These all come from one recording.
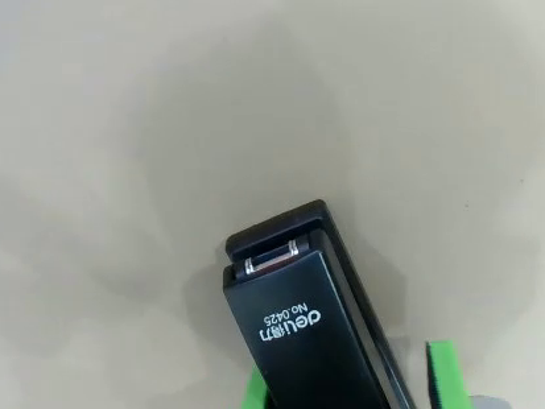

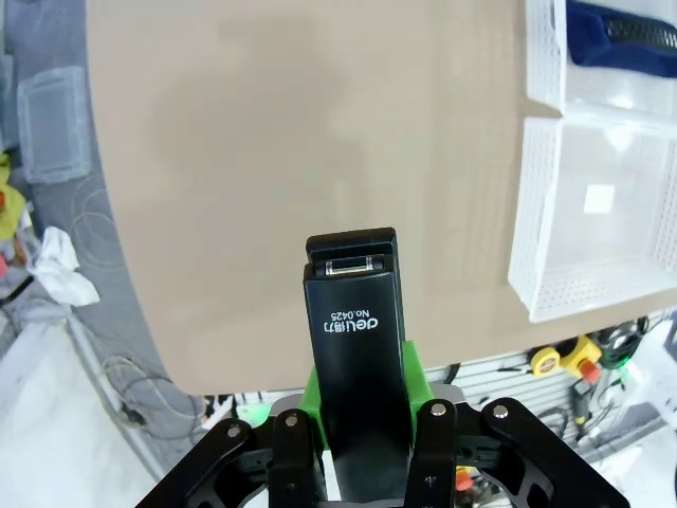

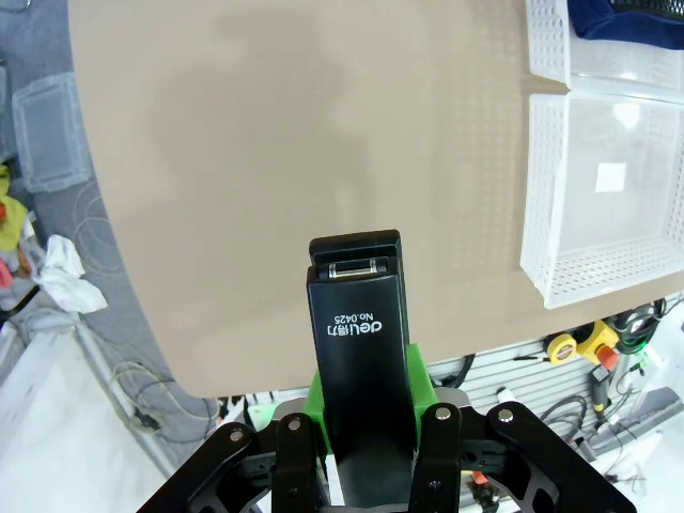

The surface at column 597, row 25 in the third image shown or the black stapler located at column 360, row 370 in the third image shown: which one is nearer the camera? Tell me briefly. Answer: The black stapler located at column 360, row 370 in the third image shown is nearer.
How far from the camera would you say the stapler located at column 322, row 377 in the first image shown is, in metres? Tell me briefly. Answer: The depth is 0.107 m.
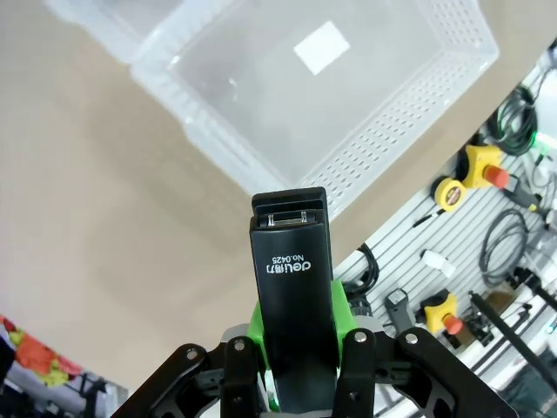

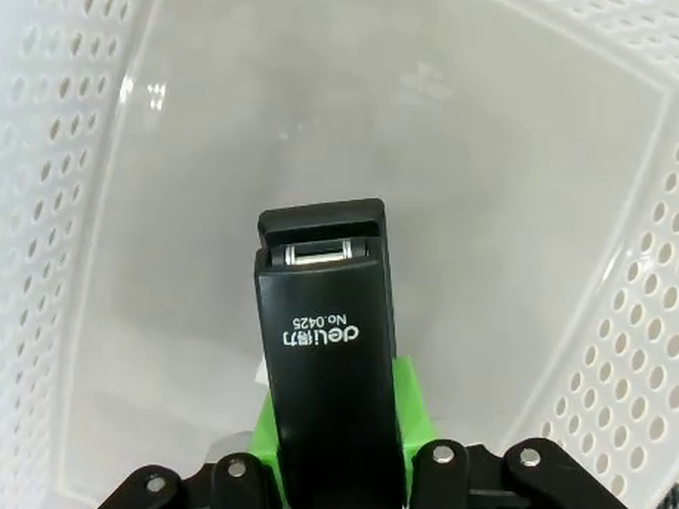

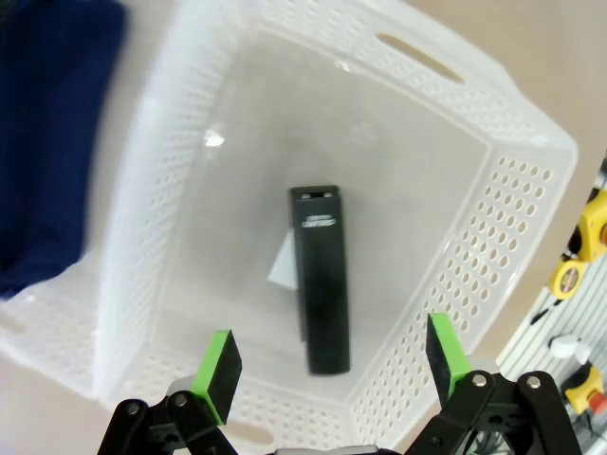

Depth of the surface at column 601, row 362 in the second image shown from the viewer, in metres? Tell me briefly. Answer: 0.702 m.
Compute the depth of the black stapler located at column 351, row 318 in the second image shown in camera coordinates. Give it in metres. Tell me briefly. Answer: It's roughly 0.109 m from the lens.
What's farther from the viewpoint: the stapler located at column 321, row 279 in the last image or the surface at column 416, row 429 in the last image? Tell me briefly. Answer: The surface at column 416, row 429 in the last image sits farther back.
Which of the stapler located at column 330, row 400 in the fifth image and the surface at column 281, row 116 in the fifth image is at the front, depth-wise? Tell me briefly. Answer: Going with the stapler located at column 330, row 400 in the fifth image.
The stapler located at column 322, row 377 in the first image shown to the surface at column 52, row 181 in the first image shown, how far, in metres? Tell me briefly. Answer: roughly 0.105 m
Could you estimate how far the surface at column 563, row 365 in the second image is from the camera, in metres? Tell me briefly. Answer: Its depth is about 0.653 m.
